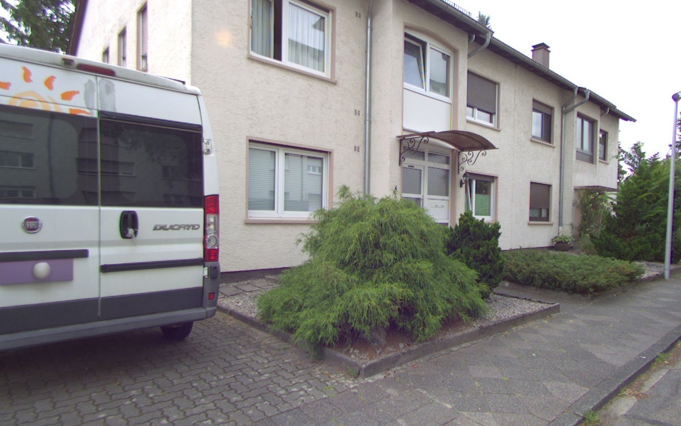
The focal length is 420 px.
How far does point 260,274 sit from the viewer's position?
7.57m

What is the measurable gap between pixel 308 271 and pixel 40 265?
218 centimetres

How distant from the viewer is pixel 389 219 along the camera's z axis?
4.62 meters

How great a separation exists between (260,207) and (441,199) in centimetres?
455

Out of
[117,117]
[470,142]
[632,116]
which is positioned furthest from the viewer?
[632,116]

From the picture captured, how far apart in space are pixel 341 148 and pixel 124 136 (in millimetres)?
5633

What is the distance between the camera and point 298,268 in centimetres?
510

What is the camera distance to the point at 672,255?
12.8m

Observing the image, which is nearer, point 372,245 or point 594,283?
point 372,245

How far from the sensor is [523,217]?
14.0m

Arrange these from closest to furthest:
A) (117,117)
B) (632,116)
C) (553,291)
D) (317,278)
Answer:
1. (117,117)
2. (317,278)
3. (553,291)
4. (632,116)

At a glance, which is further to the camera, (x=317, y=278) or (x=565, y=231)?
(x=565, y=231)

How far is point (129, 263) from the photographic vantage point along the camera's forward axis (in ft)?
11.5

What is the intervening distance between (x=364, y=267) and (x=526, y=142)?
453 inches

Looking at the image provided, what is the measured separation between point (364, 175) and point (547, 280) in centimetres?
412

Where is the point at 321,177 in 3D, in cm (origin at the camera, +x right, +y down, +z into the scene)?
(-38, -69, 872)

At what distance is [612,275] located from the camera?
24.5ft

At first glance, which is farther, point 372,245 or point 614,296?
point 614,296

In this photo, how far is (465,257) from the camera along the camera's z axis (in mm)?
6092

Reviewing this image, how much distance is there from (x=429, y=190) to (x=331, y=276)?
7167mm

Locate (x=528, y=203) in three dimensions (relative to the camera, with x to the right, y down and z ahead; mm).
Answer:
(6331, -320, 14178)

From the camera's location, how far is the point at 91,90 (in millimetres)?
3402

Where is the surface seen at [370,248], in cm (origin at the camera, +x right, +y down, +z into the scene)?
(32, 36, 447)
